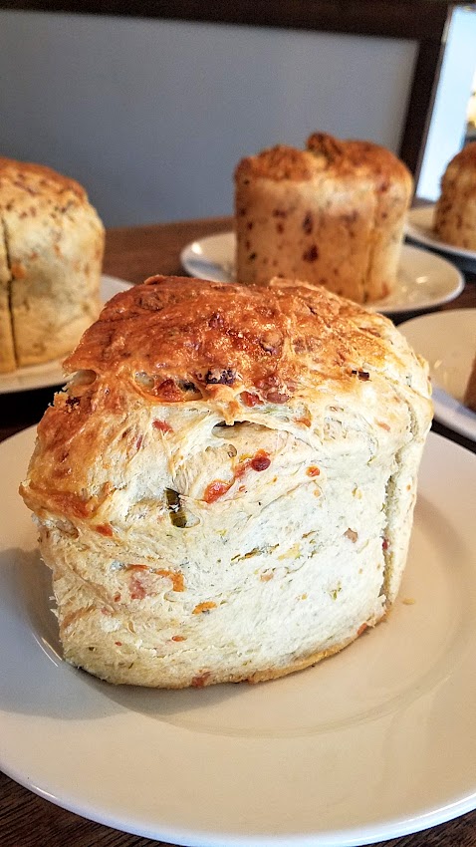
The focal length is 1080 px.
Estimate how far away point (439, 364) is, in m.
0.648
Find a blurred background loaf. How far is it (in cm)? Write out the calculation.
Position in the image: (323, 216)
Edges: (235, 208), (402, 220)
Apparent span = √((402 - 235)² + (220 - 208)²) = 167 px
Physical span ≈ 11.7 cm
Distance = focal length · physical span / apparent span = 1080 · 11.7 / 167 = 75.7 cm
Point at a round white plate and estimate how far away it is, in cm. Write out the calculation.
Position in the image: (407, 294)
Edges: (180, 254), (463, 286)
Apparent span = √((463 - 180)² + (286 - 254)²) = 285 px
Physical span ≈ 20.9 cm
Distance = focal length · physical span / apparent span = 1080 · 20.9 / 285 = 79.2 cm
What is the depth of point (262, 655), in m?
0.461
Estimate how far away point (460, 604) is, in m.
0.488
